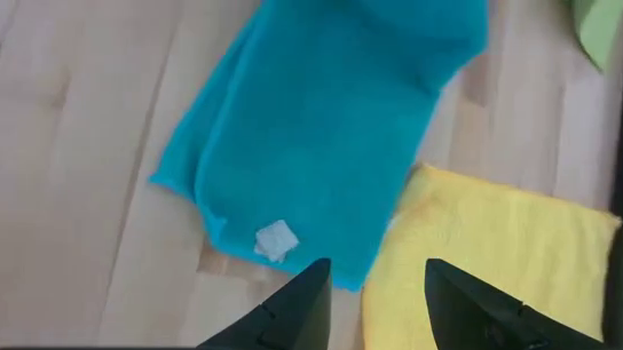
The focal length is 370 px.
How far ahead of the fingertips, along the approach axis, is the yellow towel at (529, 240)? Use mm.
218 millimeters

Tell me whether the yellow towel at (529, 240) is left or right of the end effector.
right

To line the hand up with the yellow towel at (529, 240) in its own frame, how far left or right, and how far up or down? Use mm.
right by 163 millimeters and down by 94 millimeters

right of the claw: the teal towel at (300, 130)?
no

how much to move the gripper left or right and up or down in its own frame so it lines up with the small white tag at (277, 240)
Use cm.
left by 5.3 centimeters and down by 4.8 centimeters

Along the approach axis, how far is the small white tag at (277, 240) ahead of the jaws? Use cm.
12.1 centimeters

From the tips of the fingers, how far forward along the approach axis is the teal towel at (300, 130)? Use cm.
16.0 centimeters

